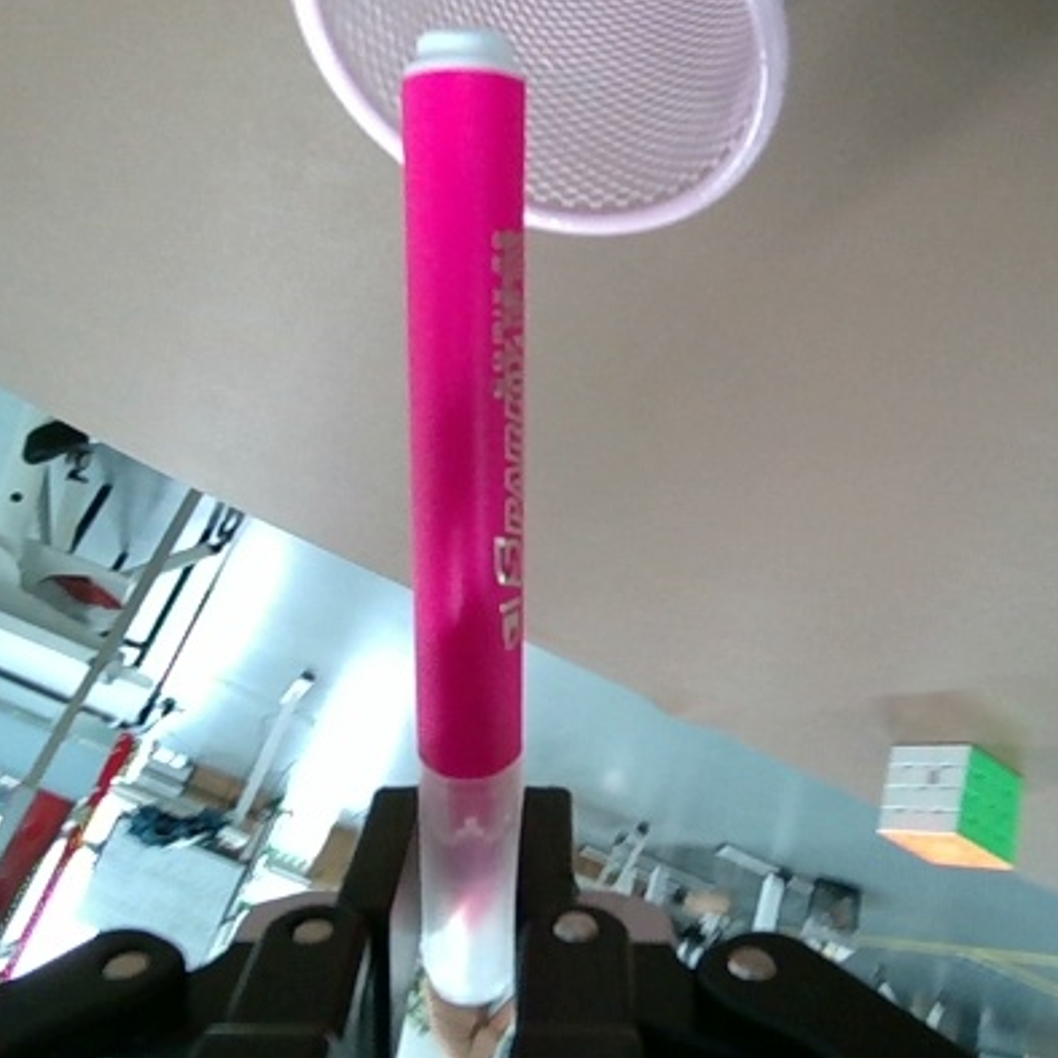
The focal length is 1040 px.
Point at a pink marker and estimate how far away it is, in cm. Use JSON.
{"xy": [463, 92], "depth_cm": 11.3}
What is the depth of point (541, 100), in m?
0.222
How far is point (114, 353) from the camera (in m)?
0.575
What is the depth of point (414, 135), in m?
0.116
